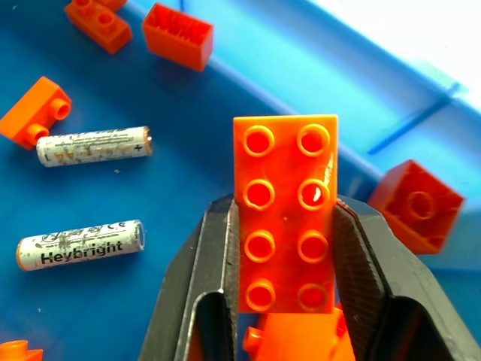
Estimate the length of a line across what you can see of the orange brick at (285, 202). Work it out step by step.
Actual size ~ 5.9 cm
Opposite edges: (285, 116), (285, 312)
Apparent size = 312 - 116 = 196 px
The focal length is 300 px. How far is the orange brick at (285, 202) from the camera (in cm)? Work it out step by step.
Distance = focal length * actual size / apparent size = 300 * 5.9 / 196 = 9.0 cm
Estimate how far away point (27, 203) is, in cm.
13.2
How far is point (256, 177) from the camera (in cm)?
8.8
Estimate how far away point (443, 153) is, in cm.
15.4
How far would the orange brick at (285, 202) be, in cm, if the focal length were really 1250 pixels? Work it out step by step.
Distance = focal length * actual size / apparent size = 1250 * 5.9 / 196 = 37.6 cm
